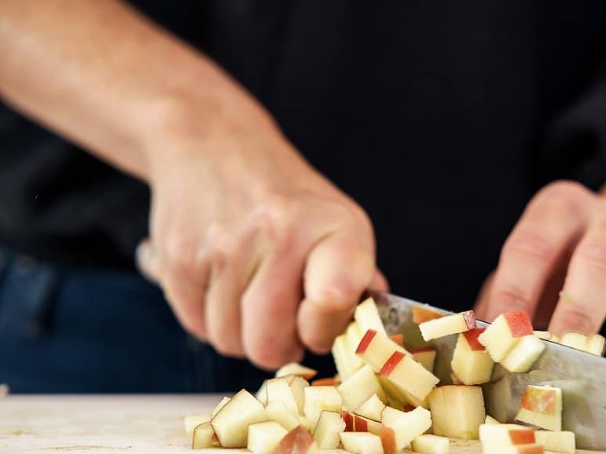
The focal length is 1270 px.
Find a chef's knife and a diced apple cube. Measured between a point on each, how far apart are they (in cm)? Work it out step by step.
Chef's knife: at (583, 386), depth ≈ 40.9 cm
Diced apple cube: at (409, 378), depth ≈ 41.6 cm
Gap across the image ≈ 5.7 cm
Depth gap = 41.6 - 40.9 = 0.7 cm
Straight-line distance = sqrt(gap across the image^2 + depth gap^2) = sqrt(5.7^2 + 0.7^2) = 5.7 cm
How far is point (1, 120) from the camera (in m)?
0.598
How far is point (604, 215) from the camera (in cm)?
48.1
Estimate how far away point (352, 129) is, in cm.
62.8
